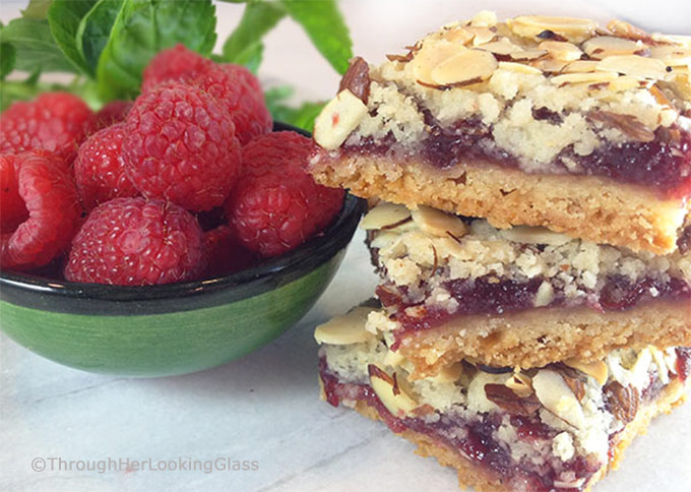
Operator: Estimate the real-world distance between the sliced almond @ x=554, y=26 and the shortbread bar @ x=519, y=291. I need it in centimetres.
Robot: 4.6
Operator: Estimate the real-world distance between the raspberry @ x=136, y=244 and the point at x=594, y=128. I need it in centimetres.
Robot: 7.3
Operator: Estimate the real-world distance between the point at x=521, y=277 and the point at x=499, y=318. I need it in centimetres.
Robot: 0.8
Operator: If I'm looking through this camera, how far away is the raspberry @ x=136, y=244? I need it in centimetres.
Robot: 19.8
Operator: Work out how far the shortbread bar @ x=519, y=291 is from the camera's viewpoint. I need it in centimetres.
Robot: 19.8
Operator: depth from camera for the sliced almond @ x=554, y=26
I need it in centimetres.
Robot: 20.9
